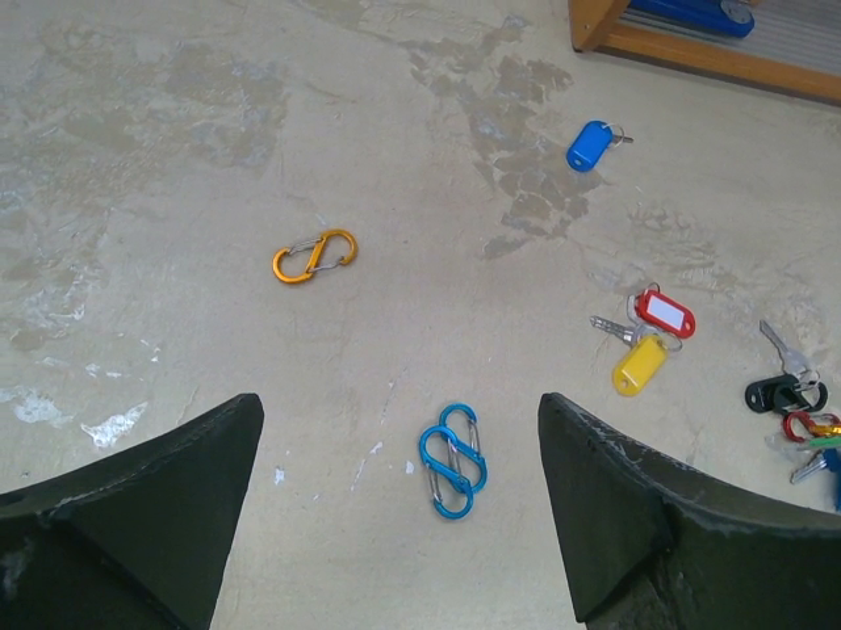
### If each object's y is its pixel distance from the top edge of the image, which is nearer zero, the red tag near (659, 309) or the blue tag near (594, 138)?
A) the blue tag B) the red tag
A

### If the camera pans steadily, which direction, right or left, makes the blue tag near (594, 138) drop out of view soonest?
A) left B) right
A

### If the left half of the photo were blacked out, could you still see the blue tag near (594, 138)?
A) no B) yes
B

